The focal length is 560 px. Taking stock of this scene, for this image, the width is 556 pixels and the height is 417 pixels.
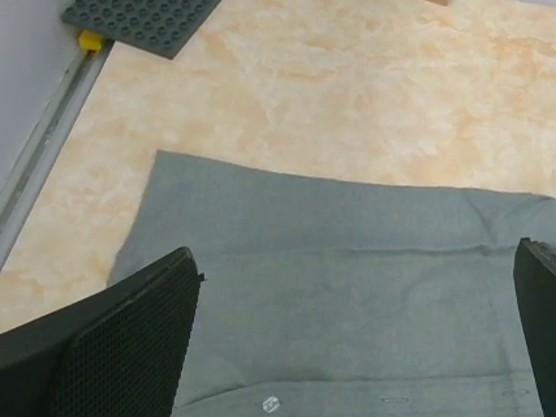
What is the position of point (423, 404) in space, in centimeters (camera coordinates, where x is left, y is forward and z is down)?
(-10.7, 40.4, 14.3)

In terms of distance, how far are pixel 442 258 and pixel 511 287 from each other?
0.202 feet

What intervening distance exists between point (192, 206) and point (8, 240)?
0.14 metres

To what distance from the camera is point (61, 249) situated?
477 mm

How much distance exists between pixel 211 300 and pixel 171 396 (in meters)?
0.31

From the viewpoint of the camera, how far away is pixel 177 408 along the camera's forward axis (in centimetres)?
40.4

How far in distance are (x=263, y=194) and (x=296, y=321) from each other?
4.66 inches

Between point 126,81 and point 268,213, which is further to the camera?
point 126,81

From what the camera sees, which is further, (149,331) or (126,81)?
(126,81)

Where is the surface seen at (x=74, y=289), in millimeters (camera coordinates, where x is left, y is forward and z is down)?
(152, 459, 61)

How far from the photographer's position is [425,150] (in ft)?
1.74

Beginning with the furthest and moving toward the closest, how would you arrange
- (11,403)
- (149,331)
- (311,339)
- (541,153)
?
(541,153) → (311,339) → (149,331) → (11,403)

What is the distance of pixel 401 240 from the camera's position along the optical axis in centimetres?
47.3

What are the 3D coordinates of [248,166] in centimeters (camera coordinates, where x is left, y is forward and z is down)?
(2.5, 51.8, -3.9)

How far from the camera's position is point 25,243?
1.582 feet

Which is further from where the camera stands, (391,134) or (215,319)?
(391,134)

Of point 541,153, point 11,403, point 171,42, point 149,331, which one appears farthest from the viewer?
point 171,42

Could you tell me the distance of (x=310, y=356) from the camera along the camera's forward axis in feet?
1.39

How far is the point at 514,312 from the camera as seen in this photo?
0.44m

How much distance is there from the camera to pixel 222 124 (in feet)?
1.79

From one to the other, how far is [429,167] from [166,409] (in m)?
0.43

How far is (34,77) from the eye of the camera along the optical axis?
1.891ft

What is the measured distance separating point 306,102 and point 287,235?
0.15 metres
